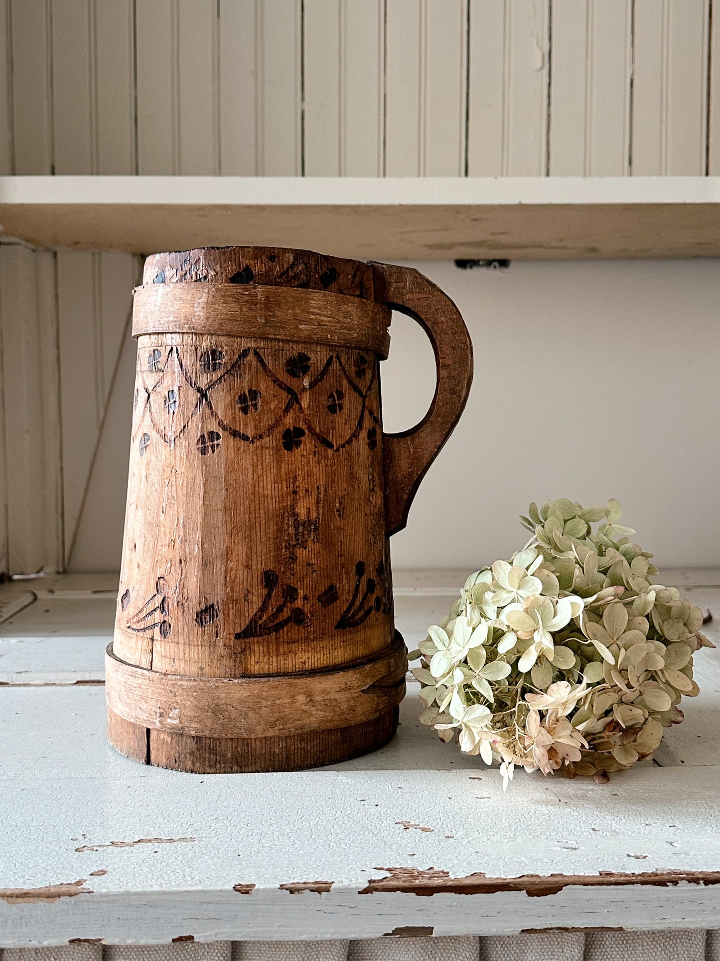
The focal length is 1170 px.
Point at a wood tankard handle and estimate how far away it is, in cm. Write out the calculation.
Position in the image: (447, 387)
Edges: (399, 529), (426, 278)
Size in the image = √((426 − 399)² + (529 − 278)²) = 252 px
Actual size ≈ 13.0 cm
Distance from the camera = focal length × actual size ÷ size in the image = 1170 × 13.0 ÷ 252 = 60.4 cm
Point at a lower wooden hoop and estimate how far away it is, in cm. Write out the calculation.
Position in the image: (255, 697)
Edges: (108, 705), (402, 691)
Size in the image = √((402 − 108)² + (705 − 691)²) = 294 px
Actual size ≈ 13.8 cm
Distance from the camera = focal length × actual size ÷ size in the image = 1170 × 13.8 ÷ 294 = 54.9 cm
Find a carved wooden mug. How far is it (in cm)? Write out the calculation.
Position in the image: (268, 508)
Edges: (233, 770), (302, 251)
Size in the image = √((302 − 233)² + (770 − 251)²) = 524 px
Actual size ≈ 24.6 cm
Distance from the camera = focal length × actual size ÷ size in the image = 1170 × 24.6 ÷ 524 = 54.9 cm
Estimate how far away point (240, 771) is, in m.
0.552
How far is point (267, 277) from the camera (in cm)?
54.1
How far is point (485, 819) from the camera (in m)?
0.512
